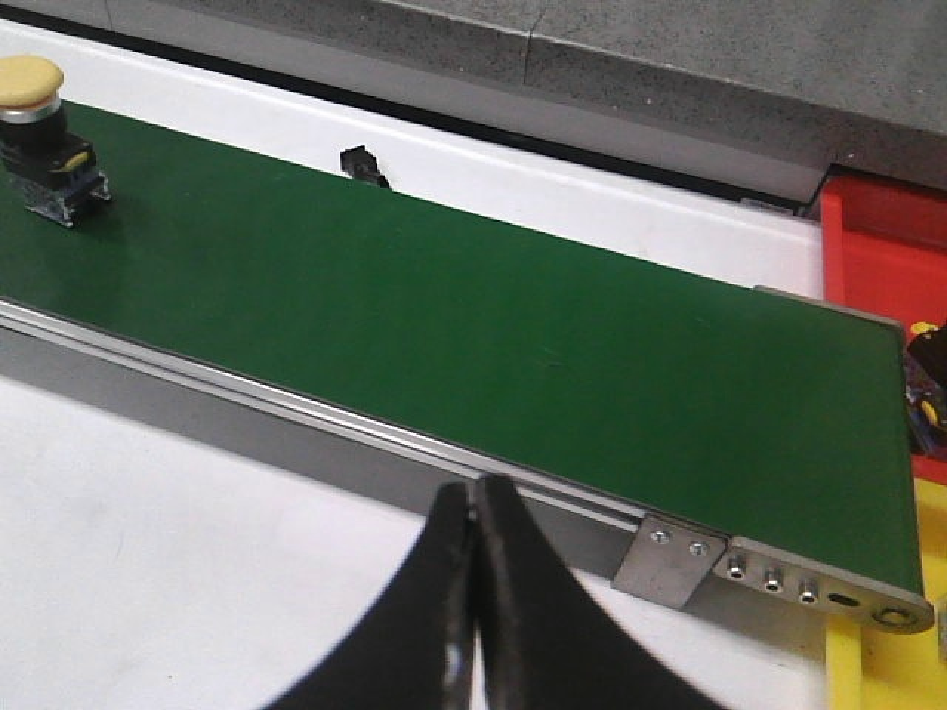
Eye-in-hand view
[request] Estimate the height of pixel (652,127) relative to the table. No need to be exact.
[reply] 4 cm
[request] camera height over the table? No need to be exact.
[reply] 33 cm
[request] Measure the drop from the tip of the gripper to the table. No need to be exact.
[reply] 22 cm
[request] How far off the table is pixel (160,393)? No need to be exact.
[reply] 2 cm
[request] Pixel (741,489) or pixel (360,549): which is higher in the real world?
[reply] pixel (741,489)
